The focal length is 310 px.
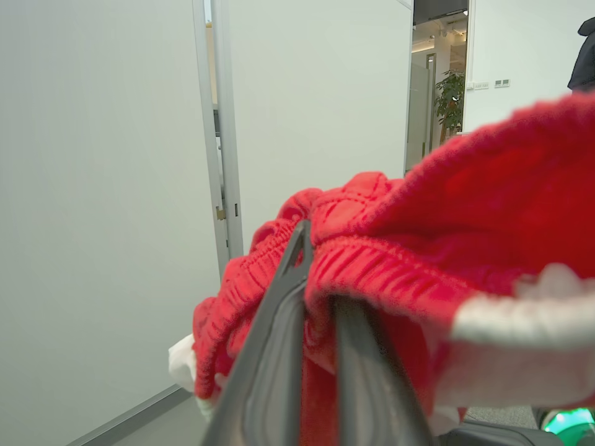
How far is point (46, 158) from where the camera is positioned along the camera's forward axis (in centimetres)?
50.7

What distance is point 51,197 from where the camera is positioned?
52.0cm

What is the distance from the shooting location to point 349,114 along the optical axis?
1.023 m

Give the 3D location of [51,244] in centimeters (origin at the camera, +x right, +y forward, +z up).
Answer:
(-42.6, 53.1, -3.8)

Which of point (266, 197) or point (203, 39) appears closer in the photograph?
point (203, 39)

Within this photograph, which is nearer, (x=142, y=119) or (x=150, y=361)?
(x=142, y=119)

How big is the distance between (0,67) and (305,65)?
2.169ft

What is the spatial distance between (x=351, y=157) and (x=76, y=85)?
2.629 feet

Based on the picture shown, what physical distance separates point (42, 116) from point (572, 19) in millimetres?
3715

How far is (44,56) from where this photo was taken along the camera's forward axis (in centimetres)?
47.7

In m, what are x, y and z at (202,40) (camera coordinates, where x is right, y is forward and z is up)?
(-0.205, 0.647, 0.395)

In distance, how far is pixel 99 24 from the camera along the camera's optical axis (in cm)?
51.8

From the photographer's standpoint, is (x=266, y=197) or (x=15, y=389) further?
(x=266, y=197)

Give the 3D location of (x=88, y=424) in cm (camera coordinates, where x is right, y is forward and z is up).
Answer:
(-42.4, 62.0, -40.9)

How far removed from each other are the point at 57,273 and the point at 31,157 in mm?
203

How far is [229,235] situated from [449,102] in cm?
408.5

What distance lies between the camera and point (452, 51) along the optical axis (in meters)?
3.647

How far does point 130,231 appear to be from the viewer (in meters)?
0.622

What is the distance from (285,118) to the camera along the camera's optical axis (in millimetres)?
840

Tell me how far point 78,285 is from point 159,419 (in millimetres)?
389

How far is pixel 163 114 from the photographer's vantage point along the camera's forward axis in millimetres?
628

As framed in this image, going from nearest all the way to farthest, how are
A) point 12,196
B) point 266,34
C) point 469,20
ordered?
point 12,196 → point 266,34 → point 469,20

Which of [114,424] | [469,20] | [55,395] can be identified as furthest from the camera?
[469,20]
